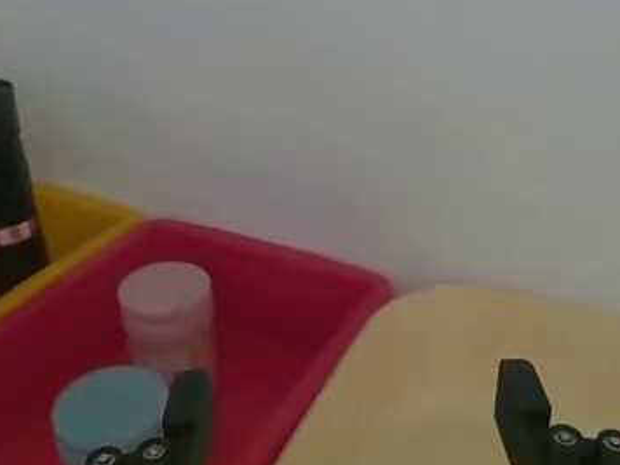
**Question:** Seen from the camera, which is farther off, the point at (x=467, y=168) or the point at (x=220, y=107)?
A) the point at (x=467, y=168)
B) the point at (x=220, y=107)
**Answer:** B

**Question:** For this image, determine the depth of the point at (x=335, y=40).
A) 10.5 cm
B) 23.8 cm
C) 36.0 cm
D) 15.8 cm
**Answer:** C

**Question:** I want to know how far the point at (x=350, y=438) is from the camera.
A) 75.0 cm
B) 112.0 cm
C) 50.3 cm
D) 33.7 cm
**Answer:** D

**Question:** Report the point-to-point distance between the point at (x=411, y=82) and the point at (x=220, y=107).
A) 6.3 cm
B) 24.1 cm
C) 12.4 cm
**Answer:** C

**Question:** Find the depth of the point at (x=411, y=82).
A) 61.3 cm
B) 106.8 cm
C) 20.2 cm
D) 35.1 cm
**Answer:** D

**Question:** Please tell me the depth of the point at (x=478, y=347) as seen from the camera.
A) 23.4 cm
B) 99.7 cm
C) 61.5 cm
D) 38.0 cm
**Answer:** D

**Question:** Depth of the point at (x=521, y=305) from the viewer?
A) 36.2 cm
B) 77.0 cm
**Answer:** A

